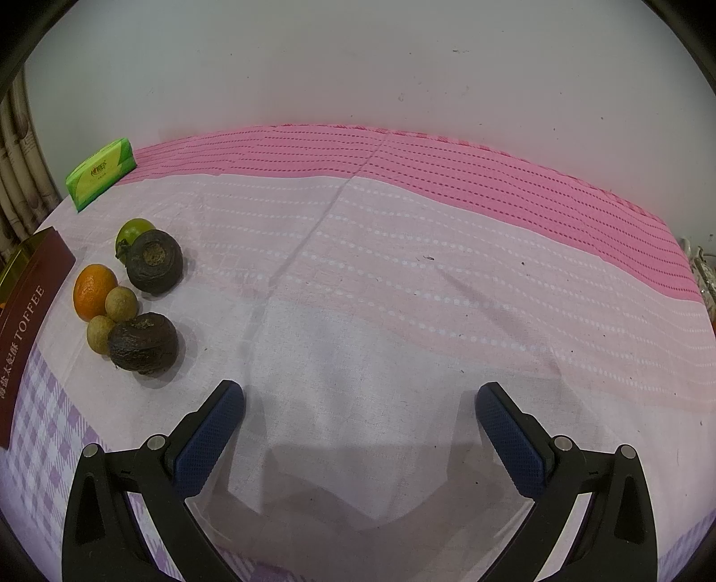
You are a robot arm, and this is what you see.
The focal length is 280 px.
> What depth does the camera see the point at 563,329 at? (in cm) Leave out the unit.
13.3
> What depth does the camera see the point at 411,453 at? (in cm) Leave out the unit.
9.9
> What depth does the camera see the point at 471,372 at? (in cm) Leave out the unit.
12.0
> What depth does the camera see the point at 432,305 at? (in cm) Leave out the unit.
14.2
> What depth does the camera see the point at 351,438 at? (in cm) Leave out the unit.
10.3
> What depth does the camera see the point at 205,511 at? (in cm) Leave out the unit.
7.8
